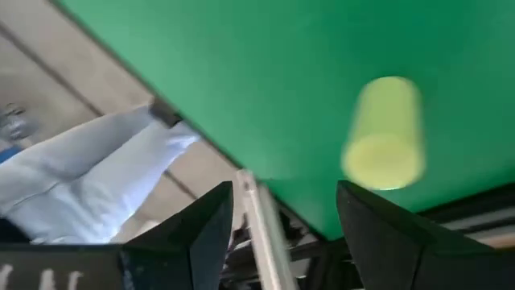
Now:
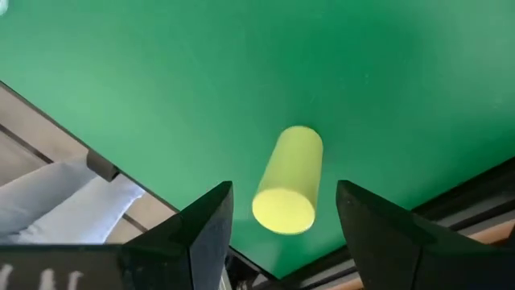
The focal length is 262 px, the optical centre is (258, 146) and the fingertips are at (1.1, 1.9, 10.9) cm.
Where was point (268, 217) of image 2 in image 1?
[364, 168]
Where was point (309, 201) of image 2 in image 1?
[413, 150]
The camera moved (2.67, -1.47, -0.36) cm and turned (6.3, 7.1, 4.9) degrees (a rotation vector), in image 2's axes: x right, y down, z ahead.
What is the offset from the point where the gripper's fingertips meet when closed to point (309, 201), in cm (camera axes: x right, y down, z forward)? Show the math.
In image 1: (413, 150)
Lens distortion: small
Corrected for the turn = (413, 150) rotated by (-6.3, -7.1, -4.9) degrees = (374, 167)
Shift in x = 374 - 309 = 65 px
Pixels from centre = 374 - 258 = 116 px
Depth = (focal length * move right - pixels from centre * move ahead) / shift = (262 * 2.67 - 116 * (-0.36)) / 65 = (699.54 - (-41.76)) / 65 = 741.3 / 65 = 11.4 cm
Right of the camera = (x - centre x) * depth / focal length = (309 - 258) * 11.4 / 262 = 2.2 cm
Down from the camera = (y - centre y) * depth / focal length = (201 - 146) * 11.4 / 262 = 2.4 cm
From the fingertips = (right, down, depth) - fingertips = (2.2, 2.4, 11.4) - (1.1, 1.9, 10.9) = (1.1, 0.5, 0.5) cm
Would closing now pinch that exact spot? yes
